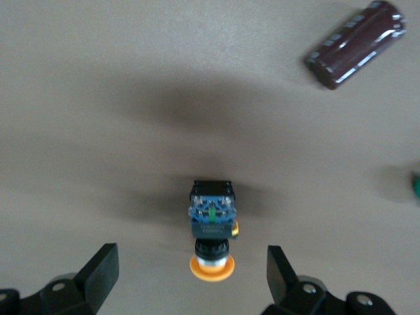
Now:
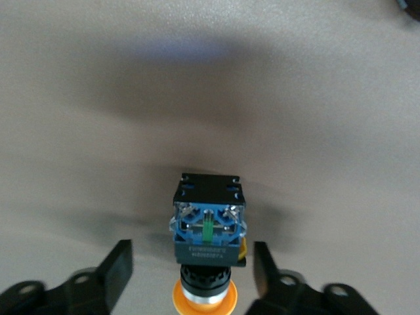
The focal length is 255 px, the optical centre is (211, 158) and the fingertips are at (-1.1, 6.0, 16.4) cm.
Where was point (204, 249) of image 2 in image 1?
[210, 226]
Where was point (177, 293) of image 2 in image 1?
[193, 261]
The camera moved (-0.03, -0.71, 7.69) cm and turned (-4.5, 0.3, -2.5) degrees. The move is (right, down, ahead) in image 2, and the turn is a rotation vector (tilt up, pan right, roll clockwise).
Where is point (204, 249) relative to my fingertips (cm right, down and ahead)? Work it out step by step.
In image 1: (210, 226)
Lens distortion: small
Without the rotation = (210, 226) rotated by (4.5, -0.3, 2.5) degrees = (206, 205)
Parallax in y = 205 - 249 = -44 px
Pixels from centre = 205 - 158 = 47 px
Depth = (focal length · move down - pixels from centre · move ahead) / parallax = (255 · (-0.71) - 47 · 7.69) / (-44) = (-181.05 - 361.43) / (-44) = -542.48 / (-44) = 12.3 cm
Right of the camera = (x - centre x) · depth / focal length = (204 - 211) · 12.3 / 255 = -0.3 cm
Down from the camera = (y - centre y) · depth / focal length = (249 - 158) · 12.3 / 255 = 4.4 cm
Offset = (right, down, depth) - fingertips = (-0.3, 4.4, 12.3) - (-1.1, 6.0, 16.4) = (0.8, -1.6, -4.1) cm
Between the fingers? no
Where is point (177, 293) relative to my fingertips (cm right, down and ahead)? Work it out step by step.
In image 1: (193, 261)
Lens distortion: small
Without the rotation = (193, 261) rotated by (4.5, -0.3, 2.5) degrees = (188, 238)
Parallax in y = 238 - 293 = -55 px
Pixels from centre = 238 - 158 = 80 px
Depth = (focal length · move down - pixels from centre · move ahead) / parallax = (255 · (-0.71) - 80 · 7.69) / (-55) = (-181.05 - 615.2) / (-55) = -796.25 / (-55) = 14.5 cm
Right of the camera = (x - centre x) · depth / focal length = (177 - 211) · 14.5 / 255 = -1.9 cm
Down from the camera = (y - centre y) · depth / focal length = (293 - 158) · 14.5 / 255 = 7.7 cm
Offset = (right, down, depth) - fingertips = (-1.9, 7.7, 14.5) - (-1.1, 6.0, 16.4) = (-0.8, 1.7, -1.9) cm
Between the fingers? maybe
